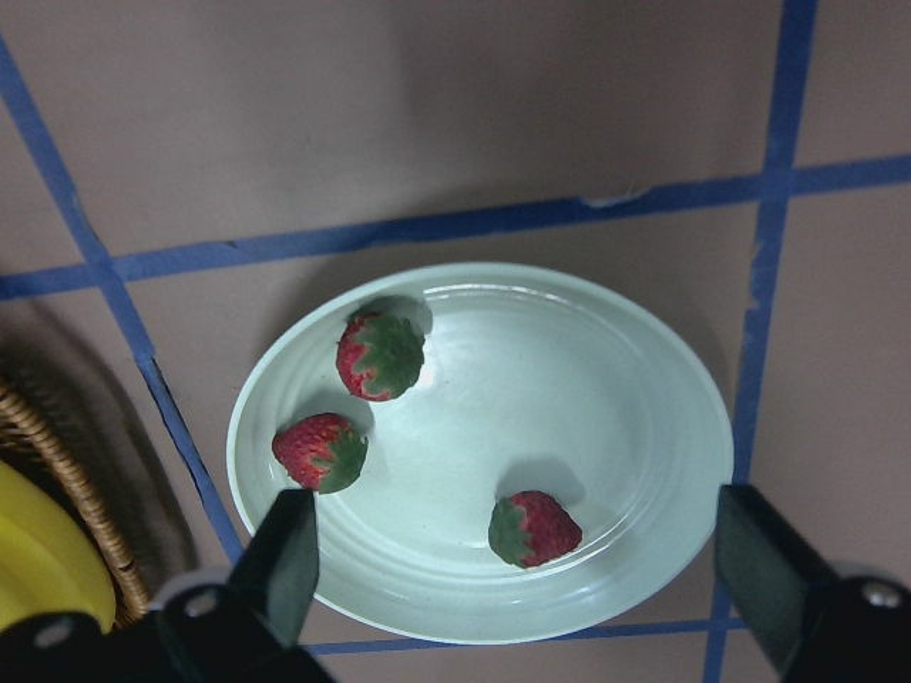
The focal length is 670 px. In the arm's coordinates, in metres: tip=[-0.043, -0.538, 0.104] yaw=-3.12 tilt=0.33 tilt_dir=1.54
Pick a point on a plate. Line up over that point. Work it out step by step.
Plate: pixel (555, 387)
Going straight down, the gripper lands at: (507, 316)
Error right in the picture ~ 0.019 m
Error up in the picture ~ -0.034 m
Picture right, in the arm's axes = (cos(yaw), sin(yaw)) = (cos(-3.12), sin(-3.12)) = (-1.000, -0.022)
Picture up, in the arm's axes = (-sin(yaw), cos(yaw)) = (0.022, -1.000)
Move = error right * picture right + error up * picture up = 0.019 * (-1.000, -0.022) + (-0.034) * (0.022, -1.000) = (-0.020, 0.034) m
New position = tip + move = (-0.043, -0.538) + (-0.020, 0.034) = (-0.063, -0.504) m
Distance to move = sqrt((-0.020)**2 + 0.034**2) = 0.039 m
Lined up to begin with (within 0.02 m)? 0.039 >= 0.02, so no
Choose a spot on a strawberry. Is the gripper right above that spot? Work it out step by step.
Strawberry: pixel (533, 530)
Going straight down, the gripper lands at: (507, 316)
Error right in the picture ~ 0.011 m
Error up in the picture ~ -0.096 m
Picture right, in the arm's axes = (cos(yaw), sin(yaw)) = (cos(-3.12), sin(-3.12)) = (-1.000, -0.022)
Picture up, in the arm's axes = (-sin(yaw), cos(yaw)) = (0.022, -1.000)
Move = error right * picture right + error up * picture up = 0.011 * (-1.000, -0.022) + (-0.096) * (0.022, -1.000) = (-0.013, 0.096) m
New position = tip + move = (-0.043, -0.538) + (-0.013, 0.096) = (-0.056, -0.442) m
Distance to move = sqrt((-0.013)**2 + 0.096**2) = 0.097 m
Lined up (within 0.02 m)? 0.097 >= 0.02, so no
